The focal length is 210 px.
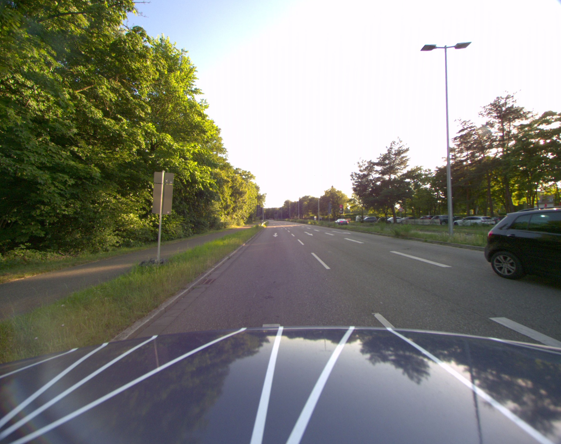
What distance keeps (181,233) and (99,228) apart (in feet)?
21.7

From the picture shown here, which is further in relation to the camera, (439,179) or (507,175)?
(439,179)

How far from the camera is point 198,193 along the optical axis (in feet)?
56.4

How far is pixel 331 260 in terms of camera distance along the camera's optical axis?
26.5 feet

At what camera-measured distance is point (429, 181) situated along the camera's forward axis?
165 feet

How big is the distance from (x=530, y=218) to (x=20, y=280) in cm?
1221

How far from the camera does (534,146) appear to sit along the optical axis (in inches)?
1111

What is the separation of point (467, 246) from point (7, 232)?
17.6 metres

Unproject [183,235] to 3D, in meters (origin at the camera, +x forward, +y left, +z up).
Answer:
(16.04, 7.40, -1.01)

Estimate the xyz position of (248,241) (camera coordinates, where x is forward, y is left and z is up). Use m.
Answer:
(14.87, 2.26, -1.42)

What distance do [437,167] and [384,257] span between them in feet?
160

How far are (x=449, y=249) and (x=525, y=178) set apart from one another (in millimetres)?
34189

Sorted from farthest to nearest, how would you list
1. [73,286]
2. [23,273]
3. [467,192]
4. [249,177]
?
1. [249,177]
2. [467,192]
3. [23,273]
4. [73,286]

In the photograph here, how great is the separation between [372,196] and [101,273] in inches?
1710

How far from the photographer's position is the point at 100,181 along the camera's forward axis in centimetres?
918

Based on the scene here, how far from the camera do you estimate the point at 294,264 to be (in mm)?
7715

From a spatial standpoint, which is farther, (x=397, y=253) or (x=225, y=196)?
(x=225, y=196)

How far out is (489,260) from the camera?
502cm

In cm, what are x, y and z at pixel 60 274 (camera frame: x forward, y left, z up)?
(624, 649, -154)

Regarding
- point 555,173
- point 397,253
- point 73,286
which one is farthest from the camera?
point 555,173

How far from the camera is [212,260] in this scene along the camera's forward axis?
7556 millimetres

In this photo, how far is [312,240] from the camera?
50.2 ft

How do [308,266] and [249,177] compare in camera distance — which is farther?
[249,177]
